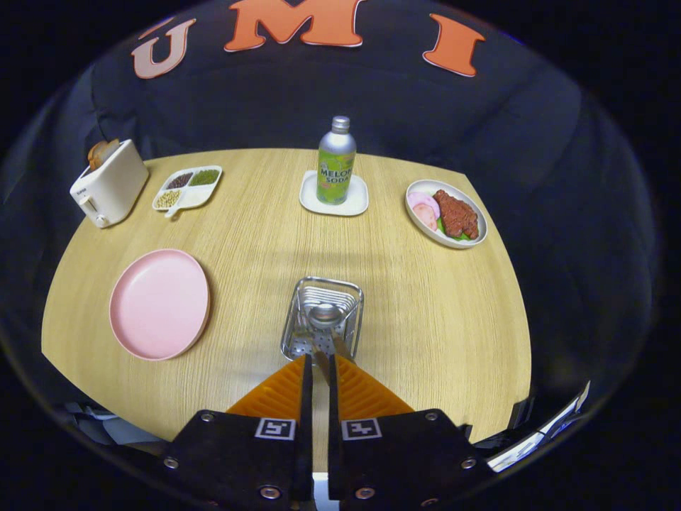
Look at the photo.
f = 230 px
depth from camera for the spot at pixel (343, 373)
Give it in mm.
I'd say 115mm.

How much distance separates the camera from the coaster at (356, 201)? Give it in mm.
The camera is 461mm from the coaster at (356, 201).

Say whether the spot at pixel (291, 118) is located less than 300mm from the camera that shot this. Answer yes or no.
No

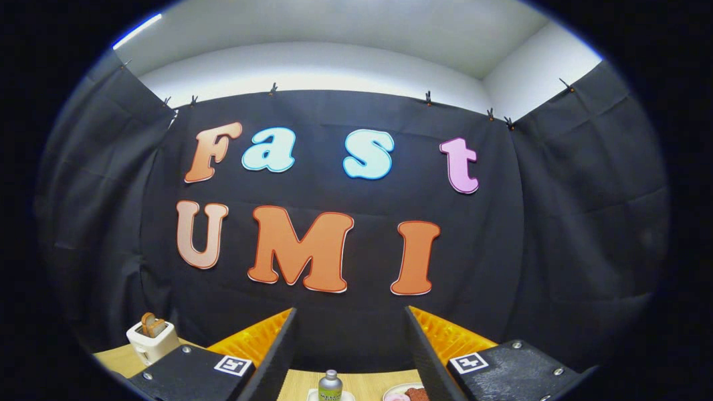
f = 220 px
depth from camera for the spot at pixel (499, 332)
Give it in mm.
I'd say 622mm.

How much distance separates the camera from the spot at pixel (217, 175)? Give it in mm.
The camera is 755mm from the spot at pixel (217, 175).

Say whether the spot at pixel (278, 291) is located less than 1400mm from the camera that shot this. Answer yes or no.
Yes

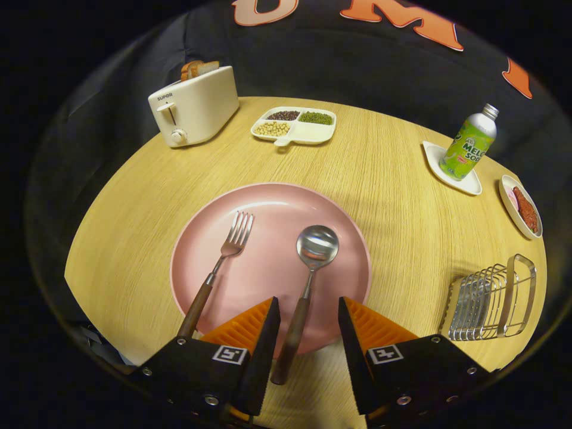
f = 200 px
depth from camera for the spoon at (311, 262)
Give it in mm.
I'd say 195mm.

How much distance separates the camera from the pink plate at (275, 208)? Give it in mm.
The camera is 245mm from the pink plate at (275, 208).

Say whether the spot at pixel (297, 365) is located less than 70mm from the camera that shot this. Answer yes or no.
No

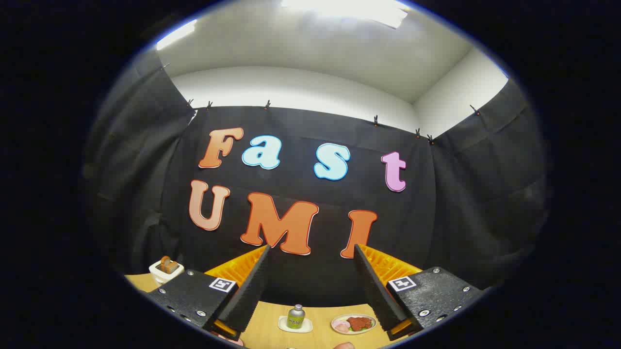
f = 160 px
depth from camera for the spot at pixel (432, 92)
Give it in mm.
I'd say 1541mm.

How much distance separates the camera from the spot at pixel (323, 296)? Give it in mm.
The camera is 608mm from the spot at pixel (323, 296).

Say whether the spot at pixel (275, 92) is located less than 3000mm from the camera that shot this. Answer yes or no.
Yes

